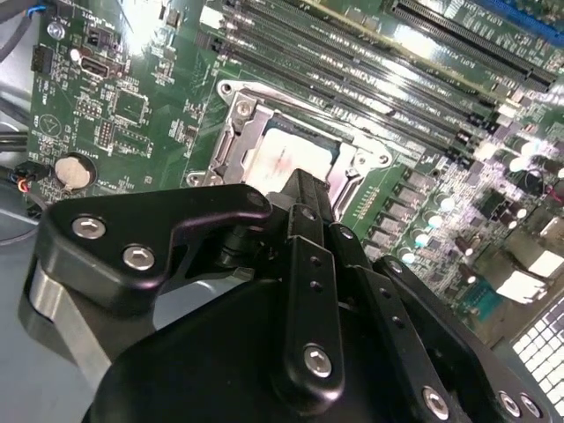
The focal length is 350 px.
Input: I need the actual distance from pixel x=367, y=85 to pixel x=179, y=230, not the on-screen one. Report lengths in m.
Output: 0.134m
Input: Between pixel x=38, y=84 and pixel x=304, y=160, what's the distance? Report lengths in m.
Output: 0.150m
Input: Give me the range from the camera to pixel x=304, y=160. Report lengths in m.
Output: 0.193m
